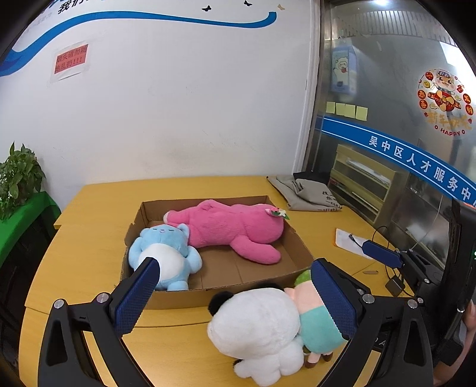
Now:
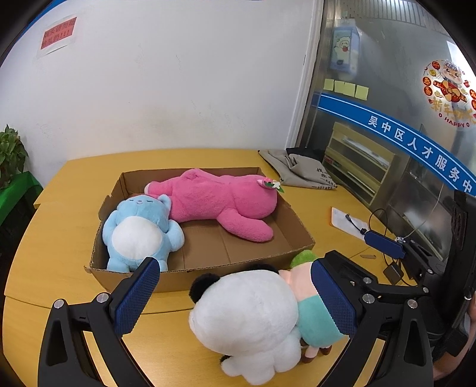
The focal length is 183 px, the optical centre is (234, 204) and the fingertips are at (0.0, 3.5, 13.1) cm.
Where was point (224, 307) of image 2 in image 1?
[237, 317]
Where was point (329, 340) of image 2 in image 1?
[330, 347]
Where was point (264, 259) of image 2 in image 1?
[272, 279]
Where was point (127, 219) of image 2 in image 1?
[152, 245]
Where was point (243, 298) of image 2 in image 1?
[253, 310]
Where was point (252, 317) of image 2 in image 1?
[260, 325]
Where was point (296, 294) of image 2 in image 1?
[298, 307]
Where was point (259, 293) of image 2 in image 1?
[266, 305]
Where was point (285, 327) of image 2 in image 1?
[288, 333]
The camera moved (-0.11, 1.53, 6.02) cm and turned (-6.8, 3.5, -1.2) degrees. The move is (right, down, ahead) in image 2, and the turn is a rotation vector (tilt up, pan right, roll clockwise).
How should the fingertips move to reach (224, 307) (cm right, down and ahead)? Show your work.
Same point in image 1: (237, 317)
Lens distortion: too large to triangulate
Estimated depth ≈ 20.6 cm
Right of the camera ≈ -1.3 cm
Down from the camera ≈ 13.0 cm
Offset = (right, down, depth) - fingertips = (-1.3, 13.0, 20.6) - (0.0, 3.5, 13.1) = (-1.3, 9.5, 7.5) cm
Is that point where the fingertips would close? no
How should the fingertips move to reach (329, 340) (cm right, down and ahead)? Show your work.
Same point in image 1: (330, 347)
Lens distortion: too large to triangulate
Estimated depth ≈ 19.8 cm
Right of the camera ≈ 14.9 cm
Down from the camera ≈ 21.2 cm
Offset = (right, down, depth) - fingertips = (14.9, 21.2, 19.8) - (0.0, 3.5, 13.1) = (14.9, 17.7, 6.7) cm
Is that point where the fingertips would close? no
